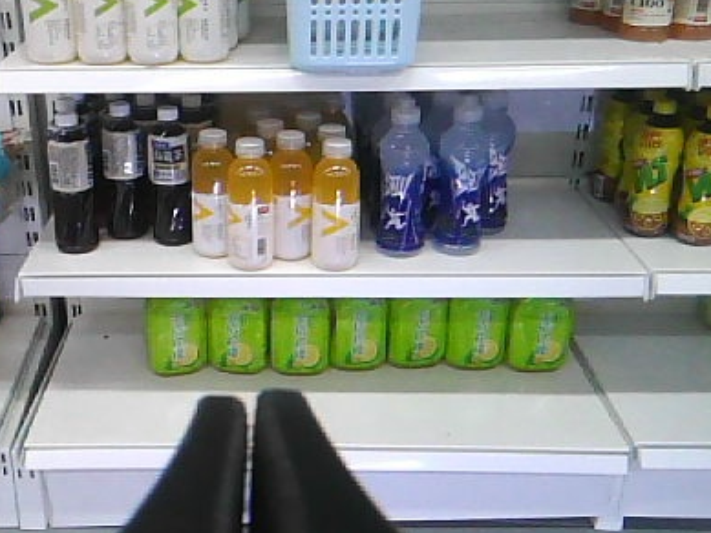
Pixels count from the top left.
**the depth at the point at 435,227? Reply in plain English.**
The camera is 1.36m from the point at 435,227.

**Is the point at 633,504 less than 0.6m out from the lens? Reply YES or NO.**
NO

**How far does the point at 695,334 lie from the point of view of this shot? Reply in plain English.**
The camera is 1.66m from the point at 695,334.

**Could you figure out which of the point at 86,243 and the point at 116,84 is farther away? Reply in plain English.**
My answer is the point at 86,243.

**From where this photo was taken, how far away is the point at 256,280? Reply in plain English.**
About 1.27m from the camera.

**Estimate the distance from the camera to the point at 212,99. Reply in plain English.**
The depth is 1.36m.

